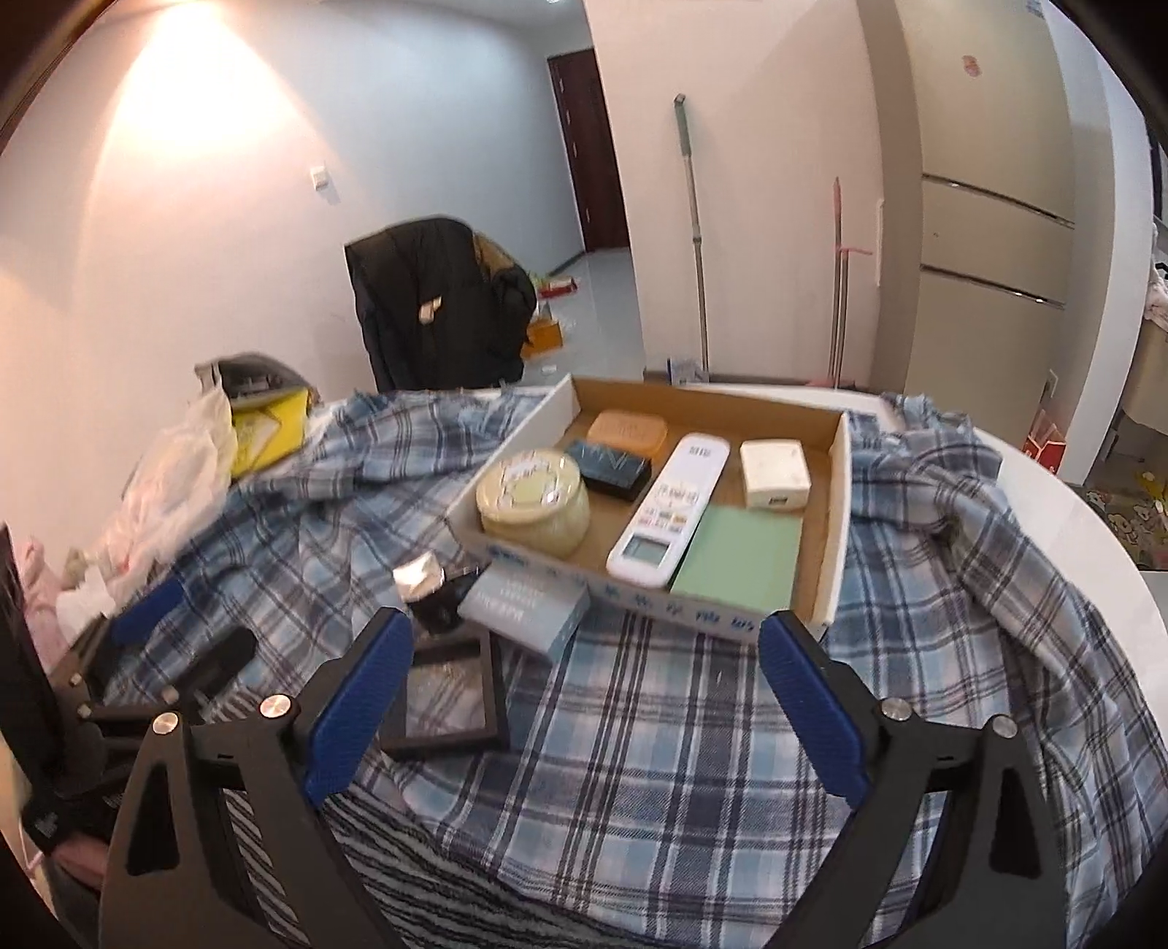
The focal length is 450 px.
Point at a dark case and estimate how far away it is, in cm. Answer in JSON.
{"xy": [610, 468], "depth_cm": 32.7}
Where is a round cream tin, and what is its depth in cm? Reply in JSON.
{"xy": [531, 488], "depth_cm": 27.8}
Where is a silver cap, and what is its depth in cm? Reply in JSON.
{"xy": [428, 592], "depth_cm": 24.3}
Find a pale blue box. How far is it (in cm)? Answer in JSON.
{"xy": [523, 606], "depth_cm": 24.7}
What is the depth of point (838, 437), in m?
0.29
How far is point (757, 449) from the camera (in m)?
0.31
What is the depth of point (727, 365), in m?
1.67
